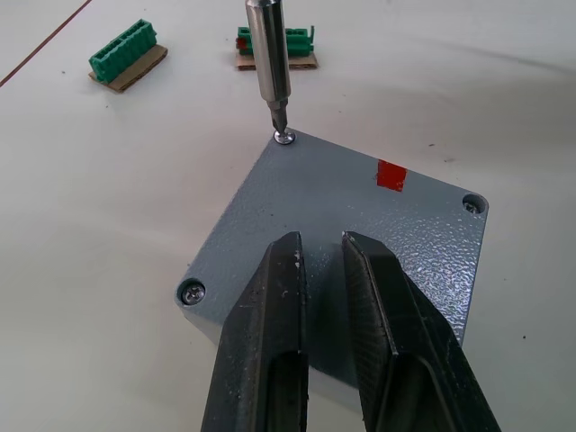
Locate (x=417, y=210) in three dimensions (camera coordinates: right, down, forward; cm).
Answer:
(4.0, -0.2, 11.2)

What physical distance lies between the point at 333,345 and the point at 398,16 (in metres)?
0.250

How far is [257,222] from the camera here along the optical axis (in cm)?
10.7

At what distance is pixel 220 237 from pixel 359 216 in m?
0.043

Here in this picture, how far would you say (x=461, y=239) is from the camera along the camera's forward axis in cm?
10.7

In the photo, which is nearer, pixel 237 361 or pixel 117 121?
pixel 237 361

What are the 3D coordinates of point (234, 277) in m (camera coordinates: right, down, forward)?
(-0.015, 0.017, 0.099)

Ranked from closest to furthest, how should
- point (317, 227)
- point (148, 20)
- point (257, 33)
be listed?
point (257, 33), point (317, 227), point (148, 20)

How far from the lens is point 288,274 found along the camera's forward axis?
7.6cm

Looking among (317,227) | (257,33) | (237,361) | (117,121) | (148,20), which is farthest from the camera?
(148,20)

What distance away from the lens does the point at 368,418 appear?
6.9 cm

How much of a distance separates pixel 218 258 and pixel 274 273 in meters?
0.030

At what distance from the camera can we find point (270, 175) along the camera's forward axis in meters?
0.115

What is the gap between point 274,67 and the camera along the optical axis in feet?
0.301

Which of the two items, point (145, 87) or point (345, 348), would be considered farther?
point (145, 87)

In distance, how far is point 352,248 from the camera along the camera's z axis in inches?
3.56

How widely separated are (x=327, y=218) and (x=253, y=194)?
24mm

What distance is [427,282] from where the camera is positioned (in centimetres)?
9.9

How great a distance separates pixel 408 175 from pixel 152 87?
6.75 inches

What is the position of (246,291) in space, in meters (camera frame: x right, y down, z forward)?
(-0.009, 0.017, 0.078)

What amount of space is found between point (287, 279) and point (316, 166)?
0.175 ft

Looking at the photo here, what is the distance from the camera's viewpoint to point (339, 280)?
0.315 ft
